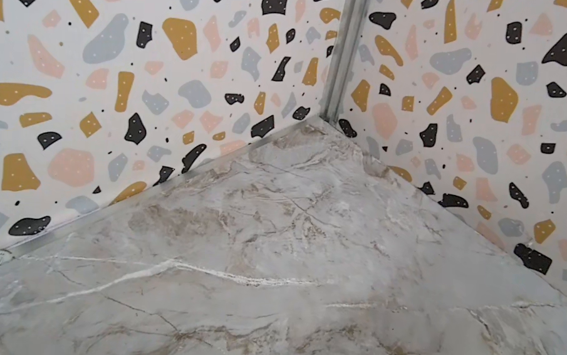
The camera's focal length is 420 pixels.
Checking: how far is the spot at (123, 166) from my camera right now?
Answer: Approximately 59.1 cm.
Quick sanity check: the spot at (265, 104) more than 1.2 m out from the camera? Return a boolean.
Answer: False
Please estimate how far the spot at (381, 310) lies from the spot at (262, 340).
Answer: Approximately 16.1 cm.
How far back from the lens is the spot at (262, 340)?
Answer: Around 45.9 cm.
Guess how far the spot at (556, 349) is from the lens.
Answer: 51.8 cm, roughly.
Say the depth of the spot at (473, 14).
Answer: It's about 65.3 cm away.
